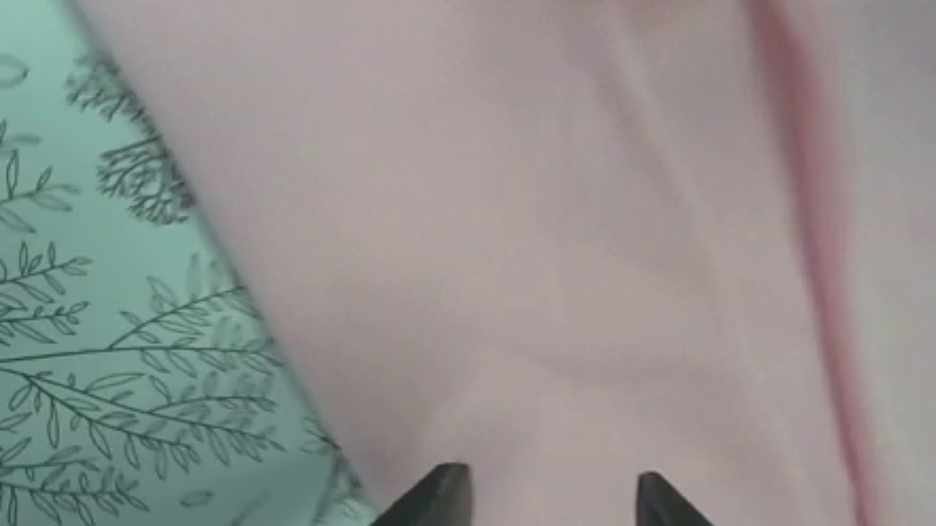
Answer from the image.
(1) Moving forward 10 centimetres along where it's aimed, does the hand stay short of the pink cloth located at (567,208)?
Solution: no
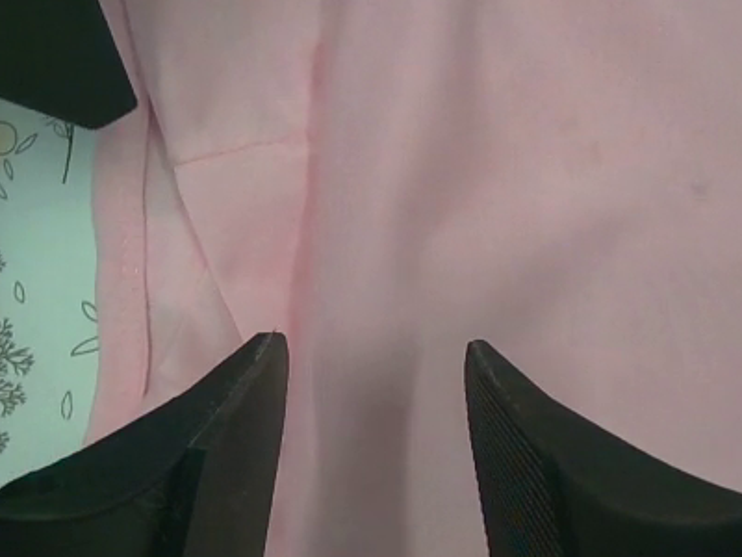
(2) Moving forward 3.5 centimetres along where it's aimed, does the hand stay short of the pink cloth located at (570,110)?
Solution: yes
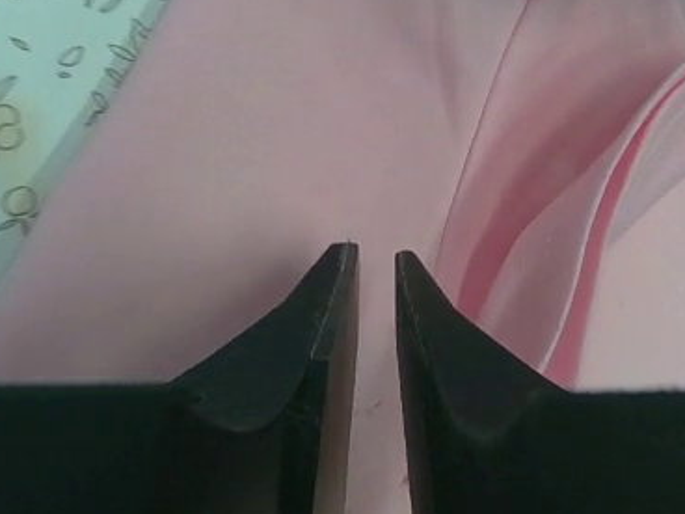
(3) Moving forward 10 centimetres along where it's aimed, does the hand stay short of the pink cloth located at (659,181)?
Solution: no
